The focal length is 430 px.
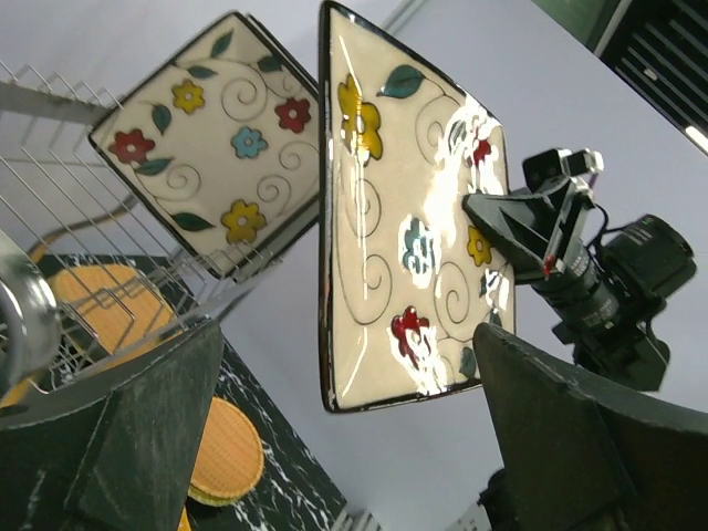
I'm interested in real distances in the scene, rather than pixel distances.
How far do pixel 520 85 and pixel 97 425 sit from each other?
0.884 meters

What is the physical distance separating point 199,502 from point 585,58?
3.236ft

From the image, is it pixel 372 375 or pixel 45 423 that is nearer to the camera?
pixel 45 423

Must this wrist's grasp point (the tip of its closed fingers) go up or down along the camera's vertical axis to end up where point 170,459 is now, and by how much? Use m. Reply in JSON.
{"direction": "down", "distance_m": 0.027}

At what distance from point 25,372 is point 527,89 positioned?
2.800ft

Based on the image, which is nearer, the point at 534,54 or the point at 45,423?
the point at 45,423

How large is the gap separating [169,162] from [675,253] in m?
0.495

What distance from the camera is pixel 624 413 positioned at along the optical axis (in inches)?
2.69

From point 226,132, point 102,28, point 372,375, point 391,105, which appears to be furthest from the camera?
point 102,28

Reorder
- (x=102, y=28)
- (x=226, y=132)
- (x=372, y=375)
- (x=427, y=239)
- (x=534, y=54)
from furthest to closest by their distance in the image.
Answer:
(x=534, y=54)
(x=102, y=28)
(x=226, y=132)
(x=427, y=239)
(x=372, y=375)

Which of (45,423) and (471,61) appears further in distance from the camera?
(471,61)

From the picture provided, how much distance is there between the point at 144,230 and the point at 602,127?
2.998 feet

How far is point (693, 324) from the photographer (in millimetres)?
719

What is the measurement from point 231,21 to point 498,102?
0.534 metres

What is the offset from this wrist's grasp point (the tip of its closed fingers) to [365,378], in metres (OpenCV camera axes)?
(0.007, 0.035, 0.066)

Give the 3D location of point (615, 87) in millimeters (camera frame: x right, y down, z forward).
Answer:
(457, -320, 750)

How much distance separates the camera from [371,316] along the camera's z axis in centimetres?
23.1

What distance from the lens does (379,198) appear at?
24.8 cm

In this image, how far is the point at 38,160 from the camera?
0.599 m

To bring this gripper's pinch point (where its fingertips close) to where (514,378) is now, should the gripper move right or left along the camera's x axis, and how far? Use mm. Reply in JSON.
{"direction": "right", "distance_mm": 44}

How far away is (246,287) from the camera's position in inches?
17.54

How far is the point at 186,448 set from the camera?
0.378 feet

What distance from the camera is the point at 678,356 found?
0.725 m

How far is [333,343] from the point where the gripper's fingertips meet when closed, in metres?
0.055

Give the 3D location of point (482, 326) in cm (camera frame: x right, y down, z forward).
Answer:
(4.2, 1.9, 14.1)

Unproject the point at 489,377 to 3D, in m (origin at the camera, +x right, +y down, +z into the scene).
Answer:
(0.042, 0.034, 0.133)

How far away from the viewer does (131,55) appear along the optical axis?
569 mm
